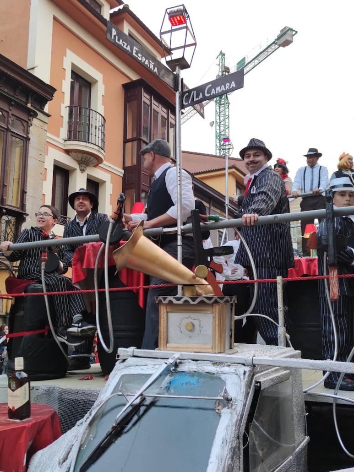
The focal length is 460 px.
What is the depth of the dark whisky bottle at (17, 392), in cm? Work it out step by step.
Edges: (19, 357), (19, 420)
Actual size ≈ 36.4 cm
Apparent size = 420 − 357 = 63 px
Distance = focal length × actual size ÷ apparent size = 460 × 36.4 ÷ 63 = 265.8 cm
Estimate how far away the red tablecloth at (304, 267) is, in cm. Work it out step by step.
Edges: (288, 270), (318, 270)
Actual size ≈ 31.4 cm
Apparent size = 318 − 288 = 30 px
Distance = focal length × actual size ÷ apparent size = 460 × 31.4 ÷ 30 = 481.5 cm
